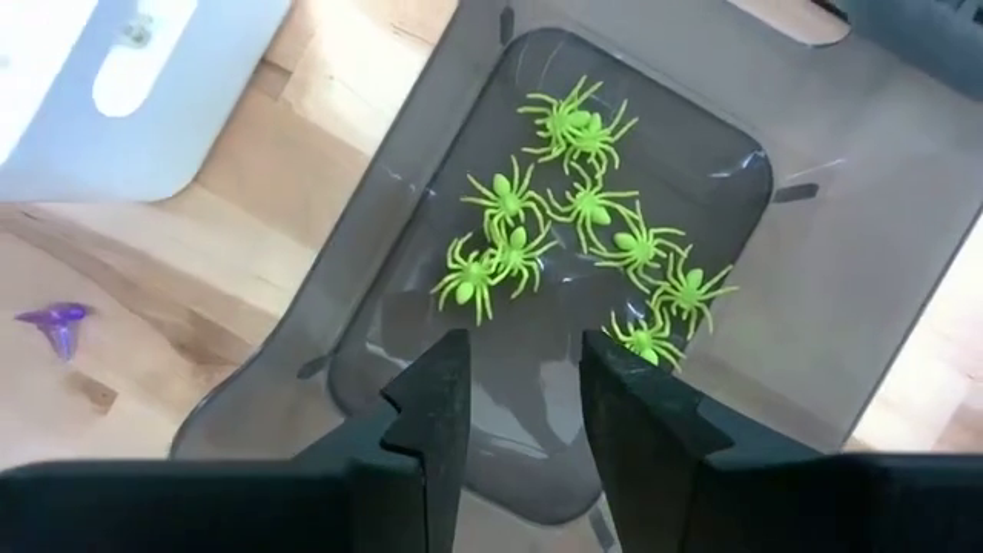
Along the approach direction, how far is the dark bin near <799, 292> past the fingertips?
7.9cm
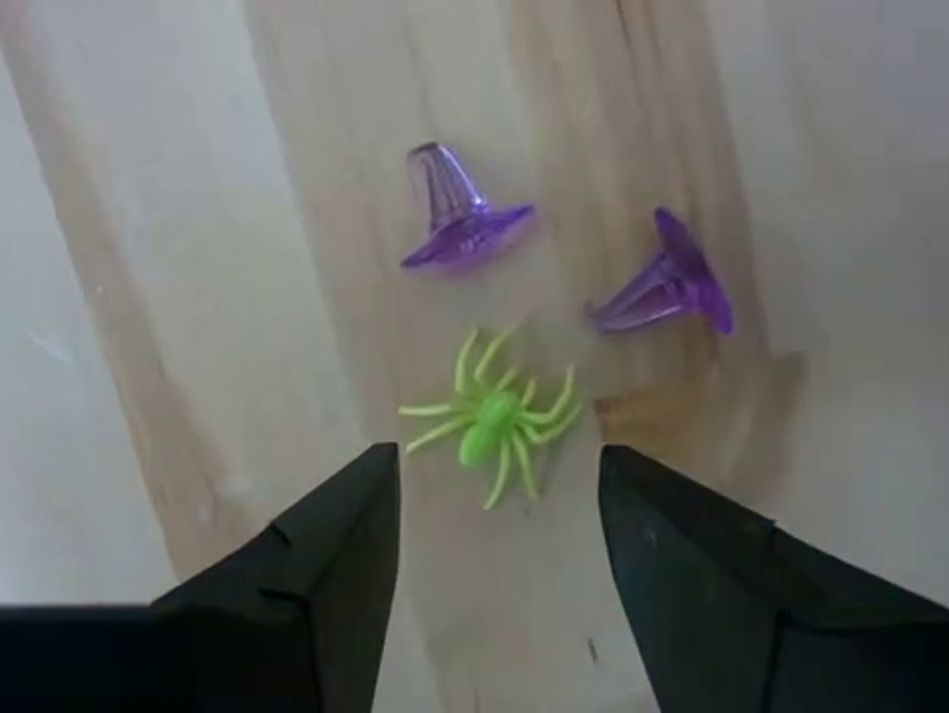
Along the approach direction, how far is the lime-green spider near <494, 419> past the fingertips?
1.4cm
